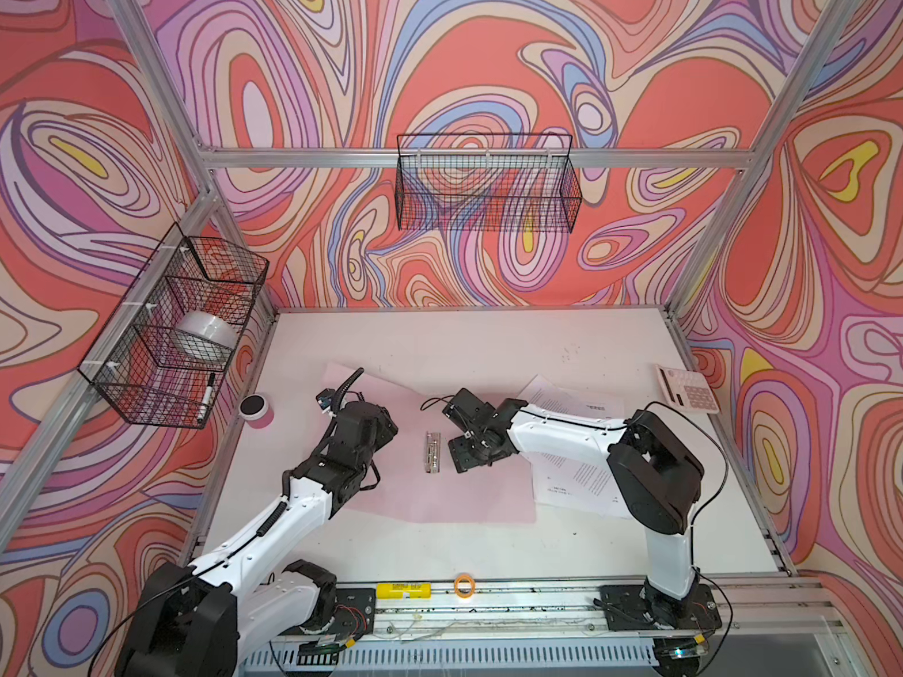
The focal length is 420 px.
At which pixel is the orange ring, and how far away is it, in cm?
(467, 578), 77.5 cm
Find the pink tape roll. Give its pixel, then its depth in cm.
(253, 407), 95.7 cm
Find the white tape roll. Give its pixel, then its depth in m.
(206, 327), 0.734 m
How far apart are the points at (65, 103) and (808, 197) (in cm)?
126.1
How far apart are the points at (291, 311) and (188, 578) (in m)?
0.93
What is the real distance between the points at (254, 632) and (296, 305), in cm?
92.0
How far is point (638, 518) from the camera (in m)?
0.54
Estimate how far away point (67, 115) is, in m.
0.61
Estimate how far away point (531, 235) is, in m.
1.11
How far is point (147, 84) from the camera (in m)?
0.78
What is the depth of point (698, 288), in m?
1.18
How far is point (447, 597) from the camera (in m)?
0.77
